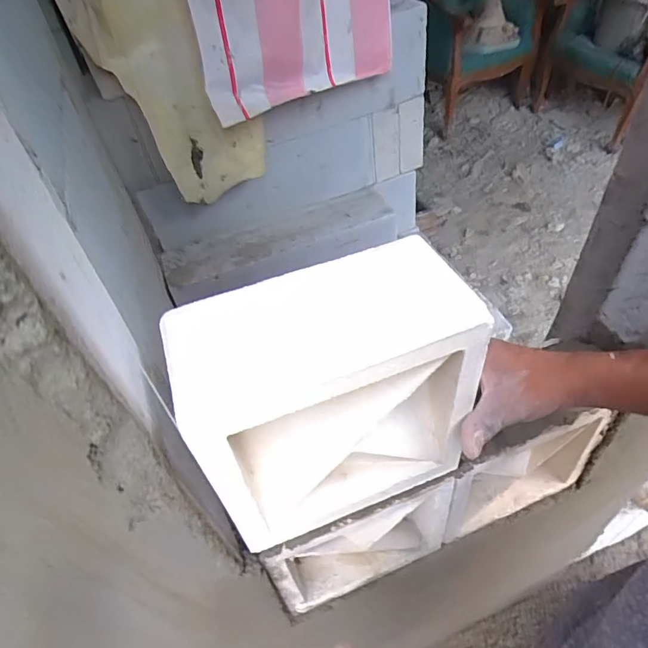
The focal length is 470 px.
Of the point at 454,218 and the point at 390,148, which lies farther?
the point at 454,218

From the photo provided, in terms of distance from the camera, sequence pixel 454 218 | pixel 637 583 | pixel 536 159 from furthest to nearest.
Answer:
1. pixel 536 159
2. pixel 454 218
3. pixel 637 583

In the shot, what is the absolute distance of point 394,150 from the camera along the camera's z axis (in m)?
1.248

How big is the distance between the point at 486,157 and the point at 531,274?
999 millimetres

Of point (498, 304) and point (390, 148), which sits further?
point (498, 304)

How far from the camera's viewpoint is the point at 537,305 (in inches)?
70.05

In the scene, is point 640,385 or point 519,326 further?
point 519,326

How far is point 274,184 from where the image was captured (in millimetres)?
1167

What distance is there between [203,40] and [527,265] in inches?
59.95

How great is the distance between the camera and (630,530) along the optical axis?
115.0 cm

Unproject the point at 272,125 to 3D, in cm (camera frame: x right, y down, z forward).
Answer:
(-11.3, -44.0, 103.3)

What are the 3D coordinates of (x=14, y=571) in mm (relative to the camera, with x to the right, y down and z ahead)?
(-173, 138, 260)

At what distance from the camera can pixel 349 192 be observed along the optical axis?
1284 millimetres

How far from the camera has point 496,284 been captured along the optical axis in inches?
73.80

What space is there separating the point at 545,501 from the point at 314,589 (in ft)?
1.046

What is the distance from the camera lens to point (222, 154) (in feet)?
3.386

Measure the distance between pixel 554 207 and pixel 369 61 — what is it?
1490mm

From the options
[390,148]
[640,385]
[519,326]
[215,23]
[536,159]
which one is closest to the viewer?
[640,385]

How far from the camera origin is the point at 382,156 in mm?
1244

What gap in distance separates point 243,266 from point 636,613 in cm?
98.1

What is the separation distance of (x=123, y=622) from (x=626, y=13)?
288.5 cm

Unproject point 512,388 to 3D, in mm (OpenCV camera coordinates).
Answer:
(150, 51, 370)

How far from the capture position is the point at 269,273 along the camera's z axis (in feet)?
3.695
